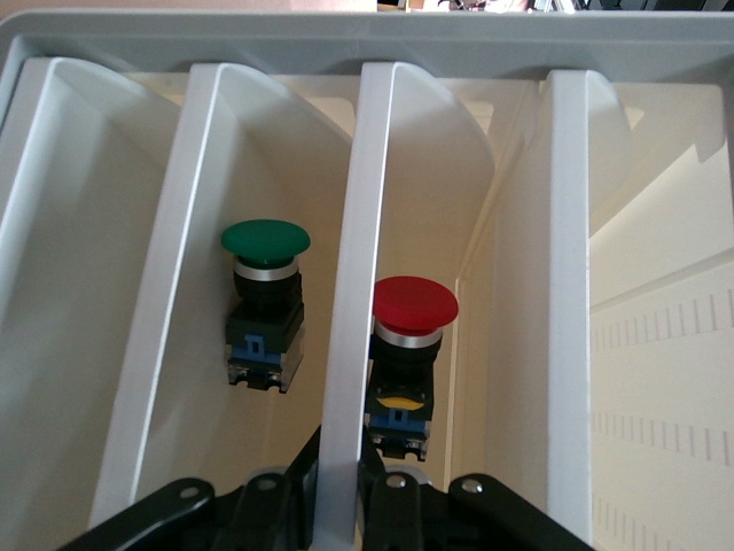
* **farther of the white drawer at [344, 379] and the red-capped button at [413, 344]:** the red-capped button
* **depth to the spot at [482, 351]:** 264 mm
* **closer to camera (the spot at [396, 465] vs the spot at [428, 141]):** the spot at [396, 465]
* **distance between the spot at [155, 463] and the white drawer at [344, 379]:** 73 mm
